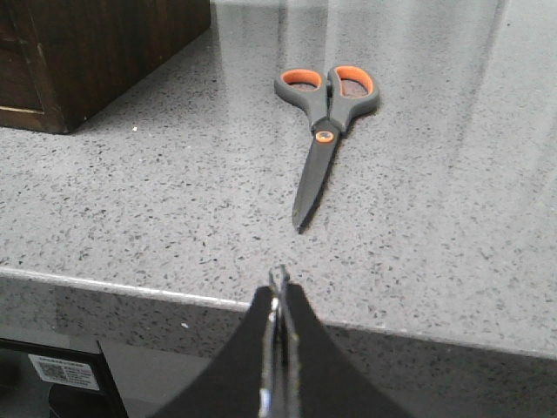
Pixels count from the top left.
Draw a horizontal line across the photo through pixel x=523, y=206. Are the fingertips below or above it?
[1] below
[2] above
[1] below
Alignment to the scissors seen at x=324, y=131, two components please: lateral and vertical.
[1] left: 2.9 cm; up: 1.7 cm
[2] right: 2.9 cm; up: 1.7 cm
[2] right: 2.9 cm; up: 1.7 cm
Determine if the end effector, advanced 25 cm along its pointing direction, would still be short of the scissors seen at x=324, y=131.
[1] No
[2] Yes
[1] No
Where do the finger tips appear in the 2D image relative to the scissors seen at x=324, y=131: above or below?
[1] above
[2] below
[2] below
